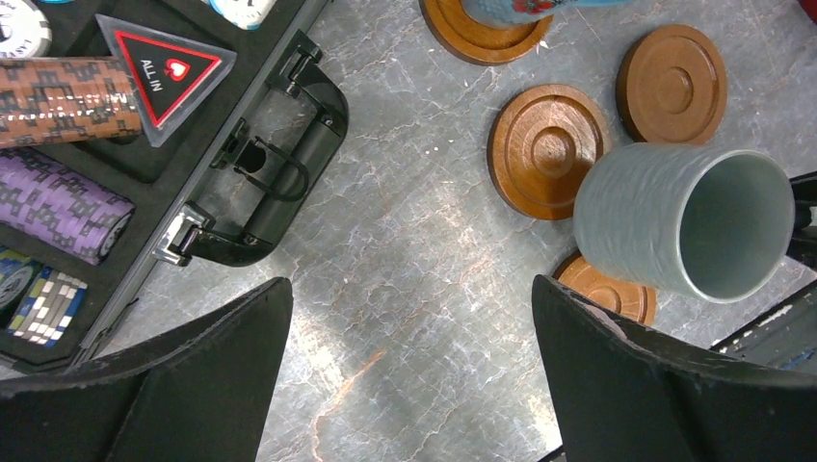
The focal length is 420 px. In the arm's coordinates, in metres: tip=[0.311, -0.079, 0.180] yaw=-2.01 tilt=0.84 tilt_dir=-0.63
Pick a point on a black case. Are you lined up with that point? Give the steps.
Black case: pixel (160, 175)
Going straight down, the gripper lands at: (363, 242)
Gap right in the image ≈ -0.120 m
Gap up in the image ≈ 0.046 m
Image right, in the arm's axes = (cos(yaw), sin(yaw)) = (cos(-2.01), sin(-2.01)) = (-0.425, -0.905)
Image up, in the arm's axes = (-sin(yaw), cos(yaw)) = (0.905, -0.425)
Move = gap right * image right + gap up * image up = -0.120 * (-0.425, -0.905) + 0.046 * (0.905, -0.425) = (0.093, 0.089) m
Goal = tip + move = (0.311, -0.079) + (0.093, 0.089) = (0.404, 0.010) m
Distance to move = sqrt(0.093^2 + 0.089^2) = 0.129 m
Lined up (within 0.02 m)? 0.129 >= 0.02, so no
